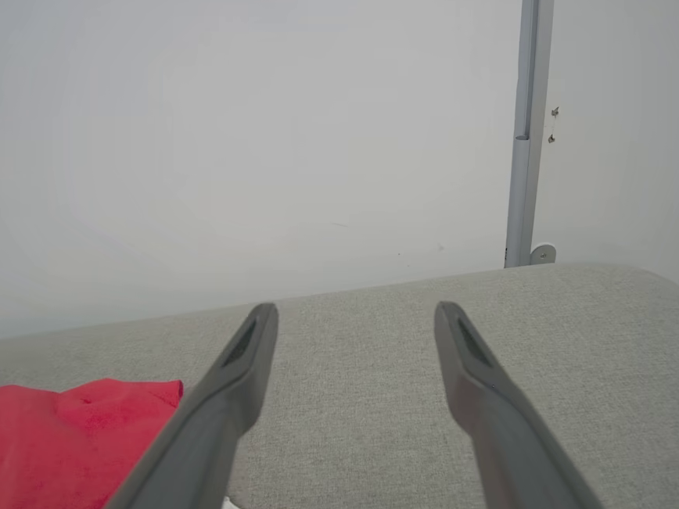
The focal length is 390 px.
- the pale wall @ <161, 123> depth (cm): 48.4
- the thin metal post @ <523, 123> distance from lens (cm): 54.8
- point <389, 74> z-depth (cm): 46.6
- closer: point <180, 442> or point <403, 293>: point <180, 442>
